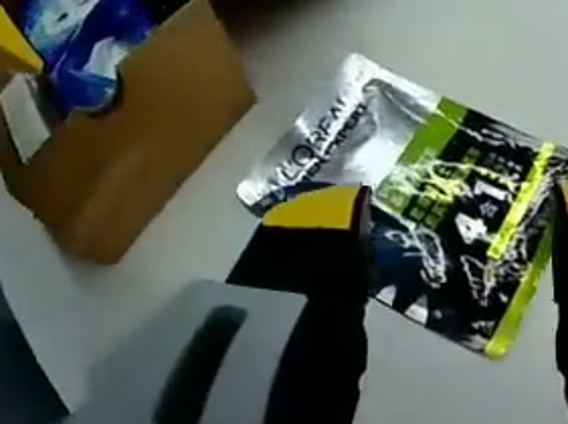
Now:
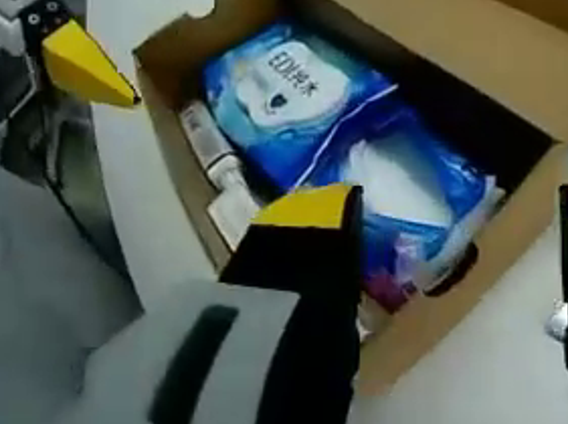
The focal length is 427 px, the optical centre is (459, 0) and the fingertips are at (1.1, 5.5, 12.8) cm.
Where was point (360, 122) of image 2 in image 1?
[104, 17]
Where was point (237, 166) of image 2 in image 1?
[34, 78]
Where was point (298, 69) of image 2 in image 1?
out of view
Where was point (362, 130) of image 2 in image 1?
[109, 26]
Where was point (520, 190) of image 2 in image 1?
[163, 28]
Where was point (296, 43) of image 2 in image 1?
out of view
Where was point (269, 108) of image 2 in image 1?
[56, 23]
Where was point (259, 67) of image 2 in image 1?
out of view
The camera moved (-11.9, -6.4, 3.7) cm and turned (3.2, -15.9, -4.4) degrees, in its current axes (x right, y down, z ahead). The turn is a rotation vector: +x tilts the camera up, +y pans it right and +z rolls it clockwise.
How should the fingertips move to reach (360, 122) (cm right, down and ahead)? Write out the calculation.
Same point in image 1: (104, 17)
Lens distortion: too large to triangulate
Depth by eye ~ 24.0 cm
Right of the camera ~ -5.8 cm
Down from the camera ~ 7.2 cm
From the fingertips = (right, down, depth) - fingertips = (-5.8, 7.2, 24.0) - (1.1, 5.5, 12.8) = (-6.9, 1.7, 11.2) cm
Between the fingers? no
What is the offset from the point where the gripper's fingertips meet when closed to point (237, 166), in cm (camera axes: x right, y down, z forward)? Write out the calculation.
Same point in image 1: (34, 78)
Lens distortion: too large to triangulate
Depth by eye ~ 25.3 cm
Right of the camera ~ -15.5 cm
Down from the camera ~ 11.6 cm
From the fingertips = (right, down, depth) - fingertips = (-15.5, 11.6, 25.3) - (1.1, 5.5, 12.8) = (-16.6, 6.1, 12.5) cm
Between the fingers? no
